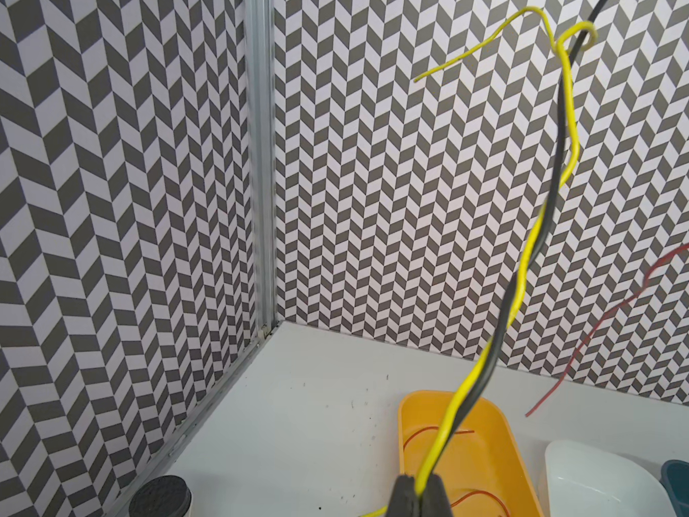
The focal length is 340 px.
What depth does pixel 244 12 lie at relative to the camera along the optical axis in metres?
0.563

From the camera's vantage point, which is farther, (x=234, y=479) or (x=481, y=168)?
(x=481, y=168)

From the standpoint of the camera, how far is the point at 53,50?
1.129ft

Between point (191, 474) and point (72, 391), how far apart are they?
15.3 centimetres

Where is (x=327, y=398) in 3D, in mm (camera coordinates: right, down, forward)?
(-25, 221, 562)

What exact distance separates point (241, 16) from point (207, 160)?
197 mm

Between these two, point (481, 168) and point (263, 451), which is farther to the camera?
point (481, 168)

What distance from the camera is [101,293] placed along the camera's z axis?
0.409m

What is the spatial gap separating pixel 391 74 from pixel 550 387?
620mm

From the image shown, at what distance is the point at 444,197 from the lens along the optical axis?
1.938ft

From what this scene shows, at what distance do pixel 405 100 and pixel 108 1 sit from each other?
1.155 ft

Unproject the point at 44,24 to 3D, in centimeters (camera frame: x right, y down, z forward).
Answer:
(-22.1, -16.2, 33.6)

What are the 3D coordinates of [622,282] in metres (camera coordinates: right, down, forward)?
(0.517, 0.037, 0.553)

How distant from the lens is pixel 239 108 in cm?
58.9

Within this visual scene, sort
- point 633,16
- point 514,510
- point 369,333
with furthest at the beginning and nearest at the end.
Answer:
point 369,333, point 633,16, point 514,510

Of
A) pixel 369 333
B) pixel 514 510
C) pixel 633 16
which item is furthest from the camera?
pixel 369 333

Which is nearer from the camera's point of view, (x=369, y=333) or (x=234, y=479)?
(x=234, y=479)

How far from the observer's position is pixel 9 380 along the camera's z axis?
1.143 feet

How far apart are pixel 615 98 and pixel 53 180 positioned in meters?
0.671

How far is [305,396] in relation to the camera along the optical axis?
22.30 inches

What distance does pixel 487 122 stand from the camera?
0.531m

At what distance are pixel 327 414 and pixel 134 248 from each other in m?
0.325

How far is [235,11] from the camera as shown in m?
0.545
